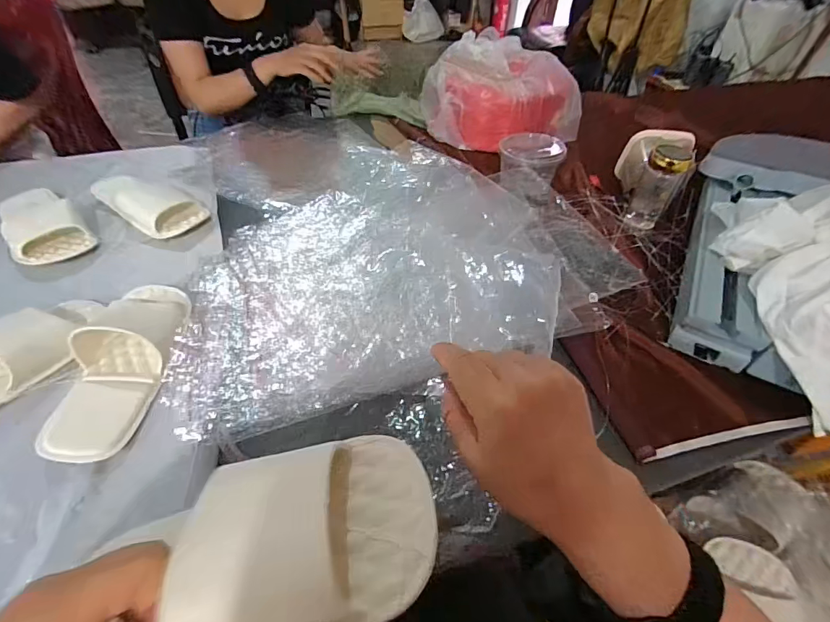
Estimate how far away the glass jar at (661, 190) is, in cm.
64.9
